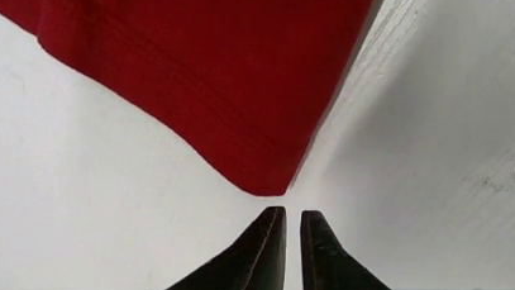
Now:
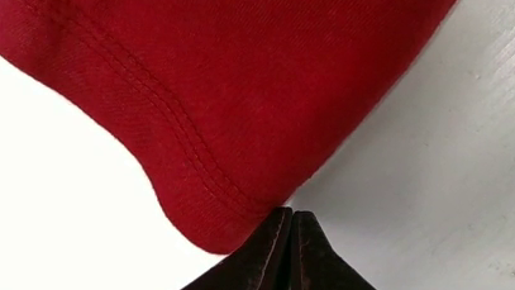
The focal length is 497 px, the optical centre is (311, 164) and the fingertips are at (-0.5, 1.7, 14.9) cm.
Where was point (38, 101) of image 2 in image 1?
[82, 84]
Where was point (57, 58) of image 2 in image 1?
[93, 52]
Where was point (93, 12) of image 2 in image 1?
[116, 10]
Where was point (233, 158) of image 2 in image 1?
[250, 106]
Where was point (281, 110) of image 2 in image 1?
[275, 63]
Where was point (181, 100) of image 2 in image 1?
[195, 70]
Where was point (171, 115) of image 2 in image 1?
[189, 84]
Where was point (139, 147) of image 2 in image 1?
[167, 115]
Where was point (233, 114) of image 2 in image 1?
[240, 72]
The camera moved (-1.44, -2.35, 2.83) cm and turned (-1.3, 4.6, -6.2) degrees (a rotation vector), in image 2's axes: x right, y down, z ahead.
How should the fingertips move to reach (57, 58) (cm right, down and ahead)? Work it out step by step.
Match in image 1: (93, 52)
Lens distortion: small
Without the rotation = (93, 52) rotated by (1.3, -4.6, 6.2) degrees = (57, 9)
Parallax in y = 9 − 58 = -49 px
Pixels from centre = 9 − 164 = -155 px
Depth = (focal length × move down − pixels from centre × move ahead) ÷ parallax = (497 × (-2.35) − (-155) × 2.83) ÷ (-49) = (-1167.95 − (-438.65)) ÷ (-49) = -729.3 ÷ (-49) = 14.9 cm
Right of the camera = (x − centre x) × depth ÷ focal length = (57 − 311) × 14.9 ÷ 497 = -7.6 cm
Down from the camera = (y − centre y) × depth ÷ focal length = (58 − 164) × 14.9 ÷ 497 = -3.2 cm
Offset = (right, down, depth) − fingertips = (-7.6, -3.2, 14.9) − (-0.5, 1.7, 14.9) = (-7.1, -4.9, 0.0) cm
Between the fingers? no
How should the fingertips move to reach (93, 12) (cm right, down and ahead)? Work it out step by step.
Match in image 1: (116, 10)
Lens distortion: small
Without the rotation = (116, 10) rotated by (1.3, -4.6, 6.2) degrees = (86, -31)
Parallax in y = -31 − 12 = -43 px
Pixels from centre = -31 − 164 = -195 px
Depth = (focal length × move down − pixels from centre × move ahead) ÷ parallax = (497 × (-2.35) − (-195) × 2.83) ÷ (-43) = (-1167.95 − (-551.85)) ÷ (-43) = -616.1 ÷ (-43) = 14.3 cm
Right of the camera = (x − centre x) × depth ÷ focal length = (93 − 311) × 14.3 ÷ 497 = -6.3 cm
Down from the camera = (y − centre y) × depth ÷ focal length = (12 − 164) × 14.3 ÷ 497 = -4.4 cm
Offset = (right, down, depth) − fingertips = (-6.3, -4.4, 14.3) − (-0.5, 1.7, 14.9) = (-5.8, -6.1, -0.6) cm
Between the fingers? no
